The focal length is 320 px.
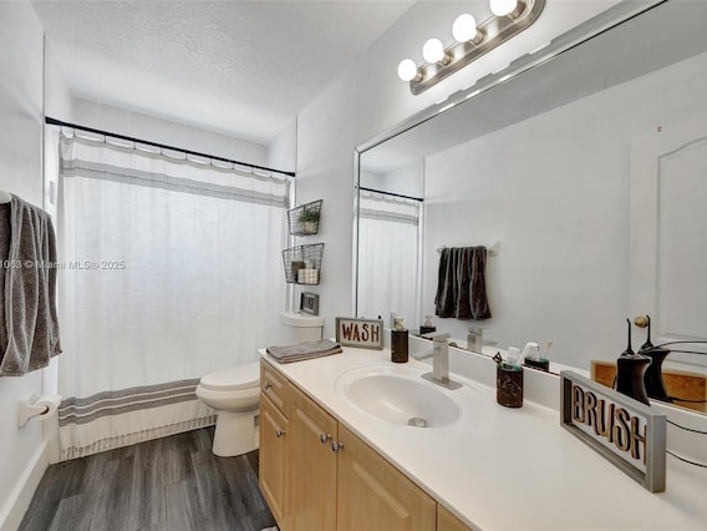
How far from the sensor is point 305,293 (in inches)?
92.9

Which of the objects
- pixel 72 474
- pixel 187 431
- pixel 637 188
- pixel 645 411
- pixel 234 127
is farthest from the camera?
pixel 234 127

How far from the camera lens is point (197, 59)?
6.23ft

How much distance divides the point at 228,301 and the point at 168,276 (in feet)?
1.42

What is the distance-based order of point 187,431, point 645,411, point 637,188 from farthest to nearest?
1. point 187,431
2. point 637,188
3. point 645,411

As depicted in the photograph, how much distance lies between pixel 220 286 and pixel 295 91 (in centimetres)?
149

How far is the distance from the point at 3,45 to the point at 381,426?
2023 millimetres

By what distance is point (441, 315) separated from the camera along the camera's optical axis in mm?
1360

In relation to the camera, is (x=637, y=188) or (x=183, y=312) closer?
(x=637, y=188)

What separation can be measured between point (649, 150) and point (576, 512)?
848mm

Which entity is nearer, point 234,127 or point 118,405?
point 118,405

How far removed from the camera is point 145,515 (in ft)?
5.11

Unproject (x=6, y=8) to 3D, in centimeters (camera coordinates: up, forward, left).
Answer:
(105, 135, 141)

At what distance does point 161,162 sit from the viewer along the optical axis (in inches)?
88.0

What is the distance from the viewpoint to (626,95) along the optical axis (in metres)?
0.83

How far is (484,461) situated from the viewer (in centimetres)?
68

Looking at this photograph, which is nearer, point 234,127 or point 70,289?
point 70,289

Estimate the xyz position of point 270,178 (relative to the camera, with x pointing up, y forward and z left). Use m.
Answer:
(0.69, 2.56, 0.65)

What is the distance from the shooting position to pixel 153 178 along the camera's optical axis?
221cm

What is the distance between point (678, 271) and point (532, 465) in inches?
22.6

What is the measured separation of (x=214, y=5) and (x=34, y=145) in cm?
117

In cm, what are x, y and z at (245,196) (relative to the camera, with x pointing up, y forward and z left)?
(53, 250, 83)

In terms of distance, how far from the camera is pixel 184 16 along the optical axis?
5.19ft
